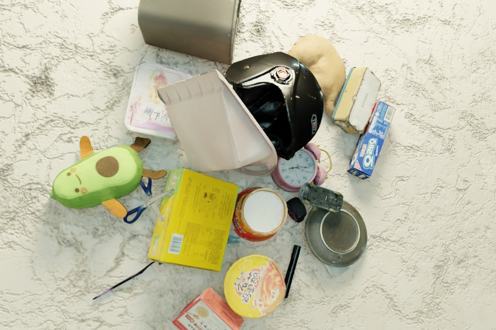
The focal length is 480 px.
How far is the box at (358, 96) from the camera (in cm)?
127.6
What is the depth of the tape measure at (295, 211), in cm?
120.0
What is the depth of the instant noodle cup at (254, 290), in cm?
111.8
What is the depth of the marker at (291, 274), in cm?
119.2
